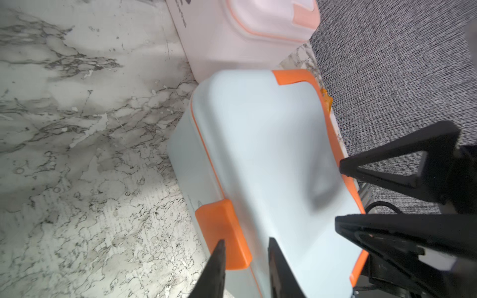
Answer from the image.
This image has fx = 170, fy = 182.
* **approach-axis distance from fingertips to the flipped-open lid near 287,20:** 0.172 m
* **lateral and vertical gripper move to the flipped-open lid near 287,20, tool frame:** 0.050 m to the right; 0.128 m up
